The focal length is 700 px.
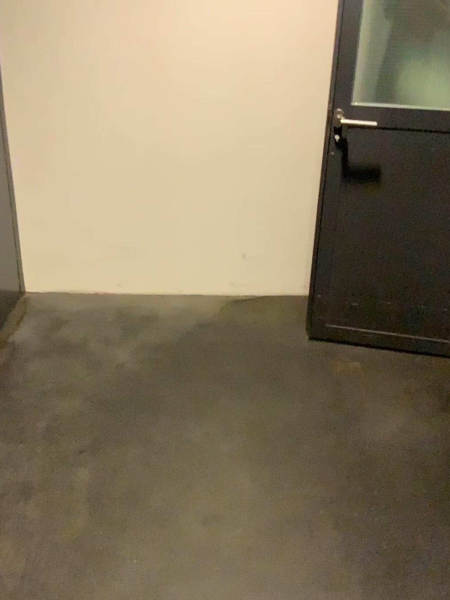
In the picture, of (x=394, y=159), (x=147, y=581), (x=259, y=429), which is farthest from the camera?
(x=394, y=159)

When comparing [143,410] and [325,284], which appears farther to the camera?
[325,284]

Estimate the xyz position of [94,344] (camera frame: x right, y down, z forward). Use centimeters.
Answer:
(-59, 20, 314)

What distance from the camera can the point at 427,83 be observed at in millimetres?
2674

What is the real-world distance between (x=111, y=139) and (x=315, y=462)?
1.79m

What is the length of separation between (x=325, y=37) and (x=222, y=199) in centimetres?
86

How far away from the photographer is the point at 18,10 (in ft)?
9.98

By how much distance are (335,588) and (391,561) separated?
0.20 m

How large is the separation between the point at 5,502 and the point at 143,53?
2.00 metres

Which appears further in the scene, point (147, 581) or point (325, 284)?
point (325, 284)

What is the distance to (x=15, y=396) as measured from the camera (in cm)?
274

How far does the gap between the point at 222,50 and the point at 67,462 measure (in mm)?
1902

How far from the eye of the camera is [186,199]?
3434 millimetres

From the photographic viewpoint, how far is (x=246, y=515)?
2.18 meters

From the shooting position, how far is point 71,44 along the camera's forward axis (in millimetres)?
3106

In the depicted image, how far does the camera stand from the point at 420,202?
2851mm

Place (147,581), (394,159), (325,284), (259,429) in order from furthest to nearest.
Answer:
(325,284) > (394,159) > (259,429) > (147,581)

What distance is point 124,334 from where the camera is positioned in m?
3.24

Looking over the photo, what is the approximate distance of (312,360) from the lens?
120 inches

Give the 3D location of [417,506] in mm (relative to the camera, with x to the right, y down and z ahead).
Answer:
(605, 648, 2226)

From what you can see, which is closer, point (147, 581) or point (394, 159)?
point (147, 581)

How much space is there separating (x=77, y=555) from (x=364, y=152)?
1834 millimetres

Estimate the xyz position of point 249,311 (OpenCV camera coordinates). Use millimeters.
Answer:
(120, 56, 3480)
